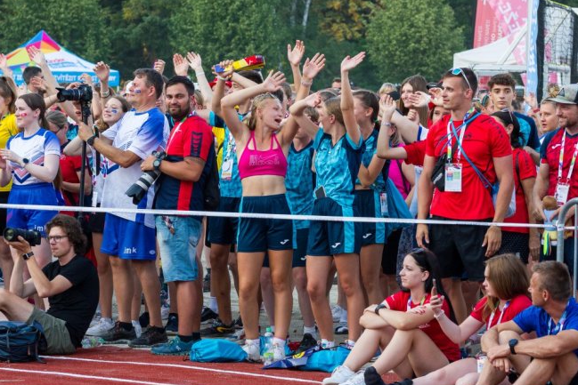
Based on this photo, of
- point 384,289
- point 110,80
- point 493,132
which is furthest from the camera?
point 110,80

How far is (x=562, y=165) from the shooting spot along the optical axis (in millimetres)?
17691

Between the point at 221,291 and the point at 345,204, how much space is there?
9.46ft

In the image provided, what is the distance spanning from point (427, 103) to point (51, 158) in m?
3.07

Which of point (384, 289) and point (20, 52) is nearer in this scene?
point (384, 289)

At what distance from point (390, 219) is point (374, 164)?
97cm

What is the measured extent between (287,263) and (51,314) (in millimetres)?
2058

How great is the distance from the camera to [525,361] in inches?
572

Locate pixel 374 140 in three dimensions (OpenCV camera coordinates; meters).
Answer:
(0.63, -0.39, 18.46)

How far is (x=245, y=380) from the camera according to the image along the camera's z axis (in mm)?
16627

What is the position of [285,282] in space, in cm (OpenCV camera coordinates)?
(-3, 65, 1789)

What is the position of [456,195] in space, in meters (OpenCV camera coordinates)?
(1.16, 0.02, 17.24)

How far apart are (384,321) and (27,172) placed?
17.6ft

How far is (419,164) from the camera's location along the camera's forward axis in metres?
18.8

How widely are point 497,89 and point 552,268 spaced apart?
543 centimetres

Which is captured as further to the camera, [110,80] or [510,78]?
[110,80]

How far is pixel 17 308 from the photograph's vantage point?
722 inches

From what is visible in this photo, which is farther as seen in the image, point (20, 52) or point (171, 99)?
point (20, 52)

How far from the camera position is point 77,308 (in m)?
18.8

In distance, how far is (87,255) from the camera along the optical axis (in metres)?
21.4

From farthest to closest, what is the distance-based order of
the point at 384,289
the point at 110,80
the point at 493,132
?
the point at 110,80
the point at 384,289
the point at 493,132

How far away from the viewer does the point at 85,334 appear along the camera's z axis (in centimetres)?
2019

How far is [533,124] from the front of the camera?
63.7 feet
